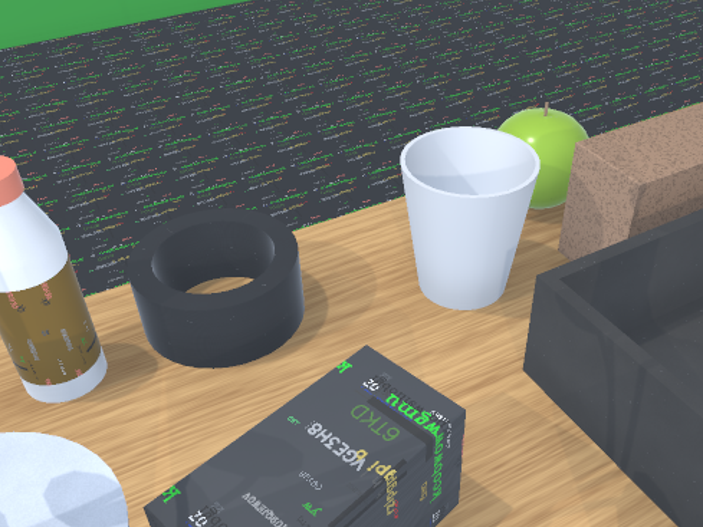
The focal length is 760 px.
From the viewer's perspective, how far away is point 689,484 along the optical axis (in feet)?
1.155

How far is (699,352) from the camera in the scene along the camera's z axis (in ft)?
1.516

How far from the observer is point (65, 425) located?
17.54 inches

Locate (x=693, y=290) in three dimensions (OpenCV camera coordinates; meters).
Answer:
(0.228, 0.018, 0.494)

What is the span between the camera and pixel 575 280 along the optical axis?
42.2cm

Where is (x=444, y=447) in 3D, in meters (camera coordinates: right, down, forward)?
(0.043, 0.084, 0.344)

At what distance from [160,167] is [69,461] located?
91.22 inches

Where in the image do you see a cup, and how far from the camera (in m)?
(462, 226), 0.456 m

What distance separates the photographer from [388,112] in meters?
2.777

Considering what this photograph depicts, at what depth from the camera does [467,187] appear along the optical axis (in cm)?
52.5

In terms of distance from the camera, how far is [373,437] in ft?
1.090

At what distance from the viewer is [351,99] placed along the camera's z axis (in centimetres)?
286.8

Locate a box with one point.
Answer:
[311,509]
